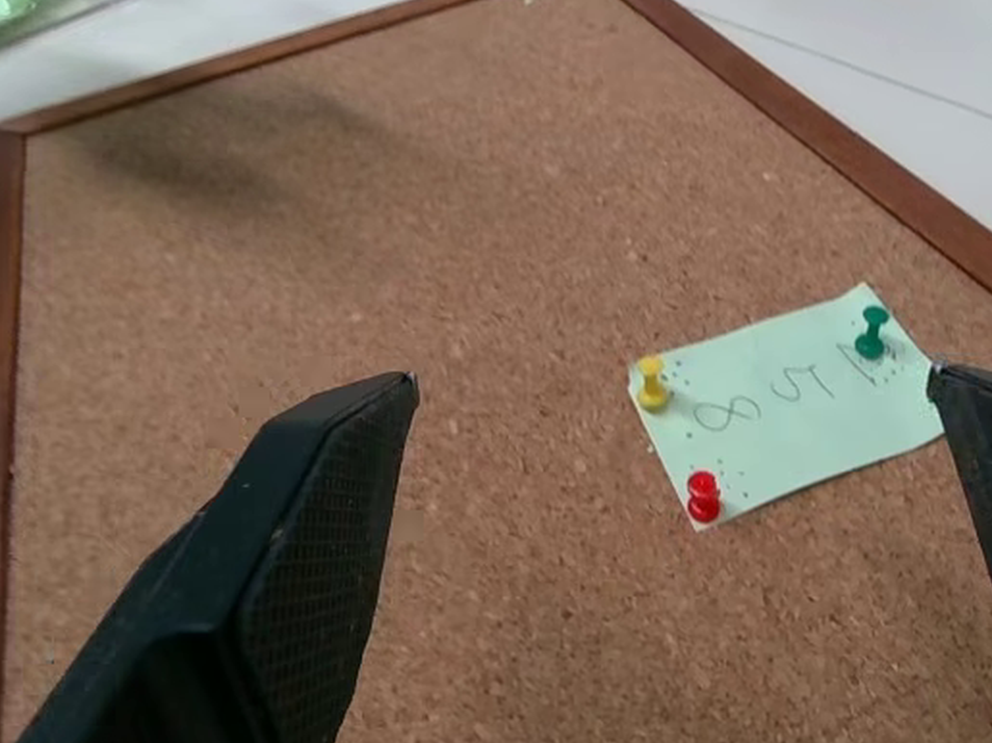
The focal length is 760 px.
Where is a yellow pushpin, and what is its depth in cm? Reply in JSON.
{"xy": [653, 397], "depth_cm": 19.1}
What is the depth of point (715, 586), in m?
0.16
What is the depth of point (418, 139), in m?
0.28
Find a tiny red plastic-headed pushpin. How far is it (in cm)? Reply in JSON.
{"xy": [705, 493], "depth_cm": 16.8}
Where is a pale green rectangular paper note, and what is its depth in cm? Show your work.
Location: (777, 407)
Edge pixels: (657, 451), (918, 350)
Apparent span = √((918 − 657)² + (451 − 350)²) = 280 px
Physical span ≈ 7.5 cm
Distance = focal length × physical span ÷ apparent span = 760 × 7.5 ÷ 280 = 20.4 cm
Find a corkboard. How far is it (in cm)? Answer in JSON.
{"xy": [507, 185], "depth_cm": 25.9}
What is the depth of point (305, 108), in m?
0.30
